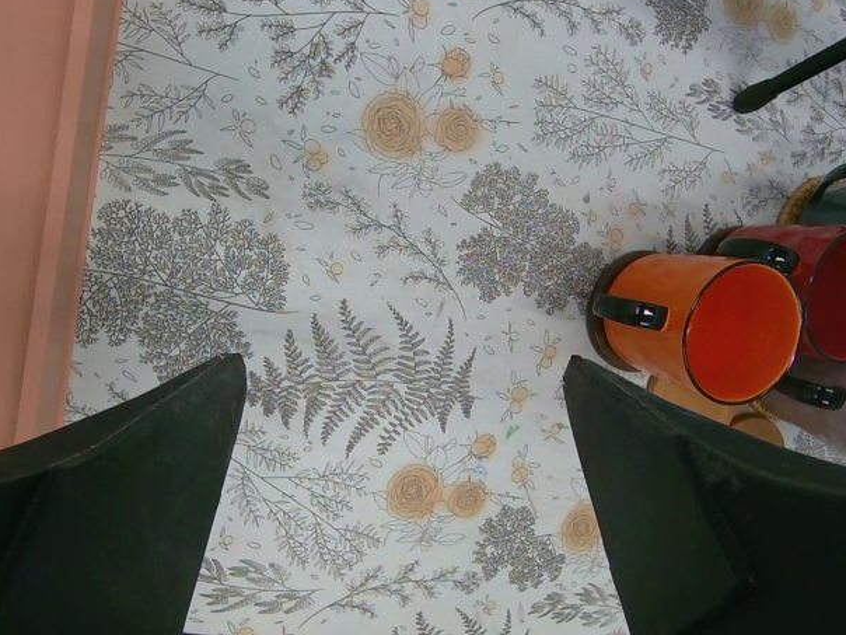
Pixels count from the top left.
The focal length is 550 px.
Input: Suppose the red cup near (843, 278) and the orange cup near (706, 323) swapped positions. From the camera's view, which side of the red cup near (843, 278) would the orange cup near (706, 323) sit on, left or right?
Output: Right.
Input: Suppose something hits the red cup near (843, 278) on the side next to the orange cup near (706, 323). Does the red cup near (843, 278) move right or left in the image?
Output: Right.
